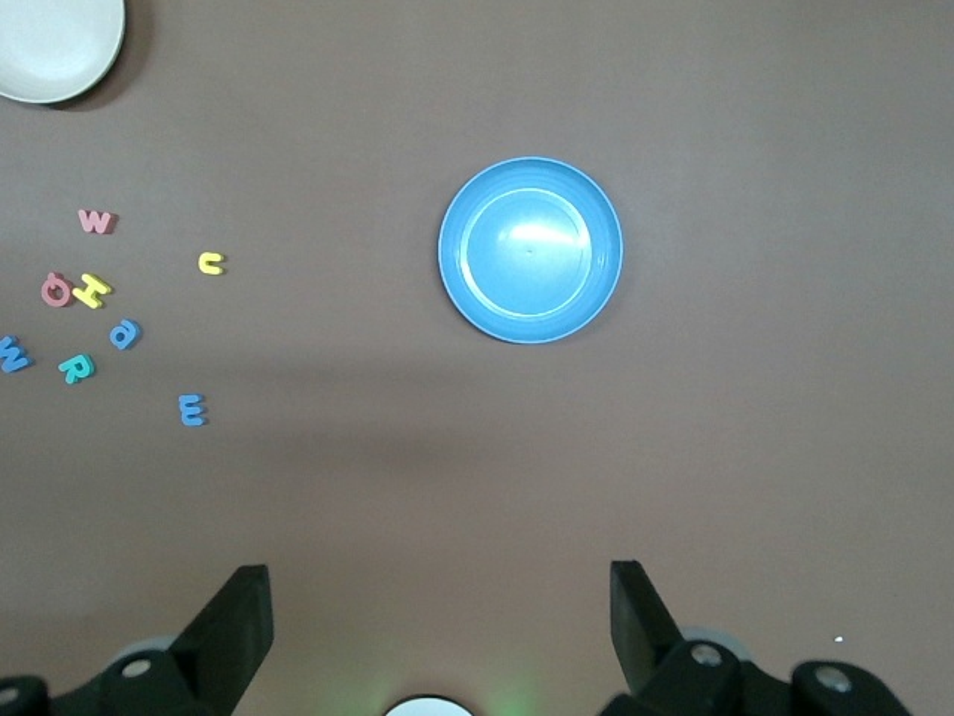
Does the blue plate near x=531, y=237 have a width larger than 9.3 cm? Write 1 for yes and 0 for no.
1
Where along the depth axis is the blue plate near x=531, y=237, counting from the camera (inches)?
25.0 in
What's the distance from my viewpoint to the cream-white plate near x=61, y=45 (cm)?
61.7 cm
